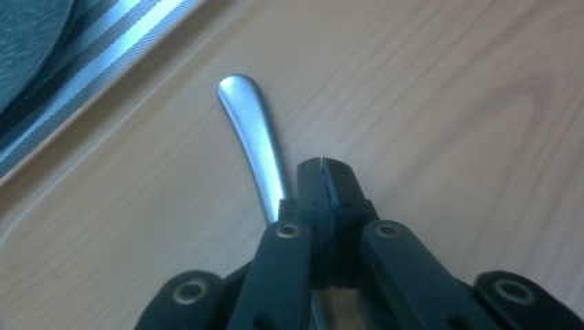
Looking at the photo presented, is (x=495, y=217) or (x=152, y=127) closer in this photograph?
(x=495, y=217)

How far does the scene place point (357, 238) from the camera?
7.8 cm

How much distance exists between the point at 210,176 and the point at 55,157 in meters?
0.07

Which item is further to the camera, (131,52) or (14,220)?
(131,52)

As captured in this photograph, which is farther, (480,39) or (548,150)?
(480,39)

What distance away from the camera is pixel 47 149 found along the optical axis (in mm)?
127

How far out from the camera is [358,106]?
12.8 cm

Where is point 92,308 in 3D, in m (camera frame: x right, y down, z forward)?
(-0.075, 0.054, 0.112)

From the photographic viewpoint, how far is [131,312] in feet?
0.36

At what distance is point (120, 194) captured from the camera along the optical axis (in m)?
0.13

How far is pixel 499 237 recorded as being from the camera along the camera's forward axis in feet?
0.35

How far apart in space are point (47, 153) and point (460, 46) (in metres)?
0.19

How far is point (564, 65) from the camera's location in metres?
0.12

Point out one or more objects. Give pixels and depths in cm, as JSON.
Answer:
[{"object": "metal utensil handle", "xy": [249, 129], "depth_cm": 12.6}]

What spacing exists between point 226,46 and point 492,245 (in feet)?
0.46

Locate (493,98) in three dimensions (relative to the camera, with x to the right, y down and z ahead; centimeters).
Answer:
(8.4, -2.8, 12.3)

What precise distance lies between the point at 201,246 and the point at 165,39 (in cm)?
9.8

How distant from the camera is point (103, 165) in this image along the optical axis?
13.1 cm
